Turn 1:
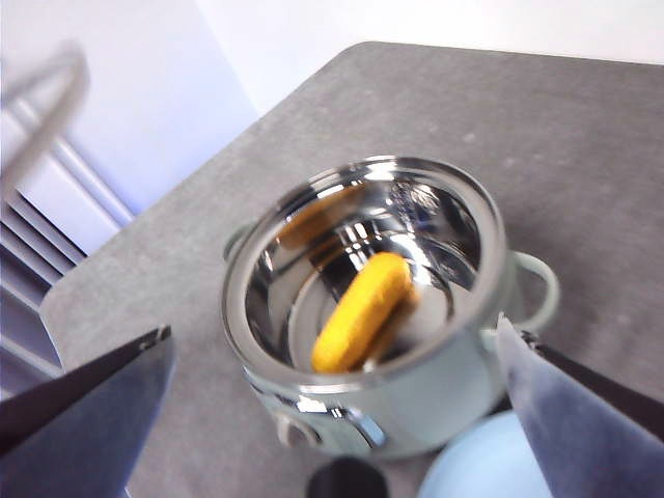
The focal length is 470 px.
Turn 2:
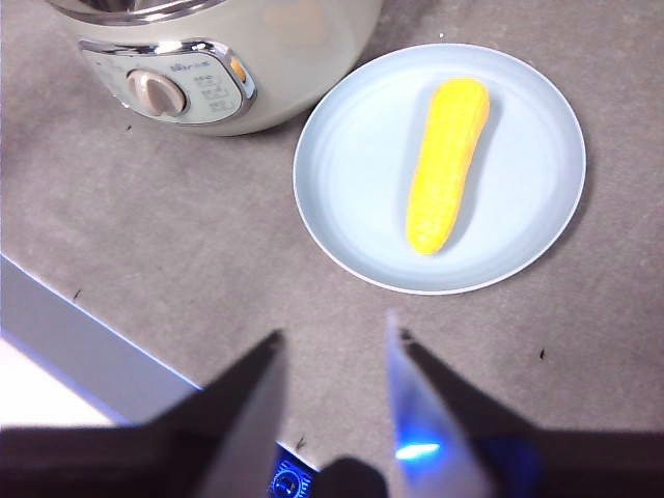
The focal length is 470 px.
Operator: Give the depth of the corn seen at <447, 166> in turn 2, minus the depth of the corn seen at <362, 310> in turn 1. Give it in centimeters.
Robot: -9.3 cm.
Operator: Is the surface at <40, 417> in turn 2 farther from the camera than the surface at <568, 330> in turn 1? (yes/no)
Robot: No.
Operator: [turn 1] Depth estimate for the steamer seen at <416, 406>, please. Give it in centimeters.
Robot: About 31.9 cm.
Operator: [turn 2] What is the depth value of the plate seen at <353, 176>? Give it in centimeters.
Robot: About 36.0 cm.
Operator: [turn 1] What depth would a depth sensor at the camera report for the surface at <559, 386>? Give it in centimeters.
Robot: About 10.1 cm.
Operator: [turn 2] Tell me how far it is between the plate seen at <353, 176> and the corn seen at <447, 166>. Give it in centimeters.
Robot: About 8.0 cm.
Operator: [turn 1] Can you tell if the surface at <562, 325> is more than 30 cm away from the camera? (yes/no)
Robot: Yes.
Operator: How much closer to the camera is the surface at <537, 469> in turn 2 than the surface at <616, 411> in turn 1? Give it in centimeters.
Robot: 3.1 cm.
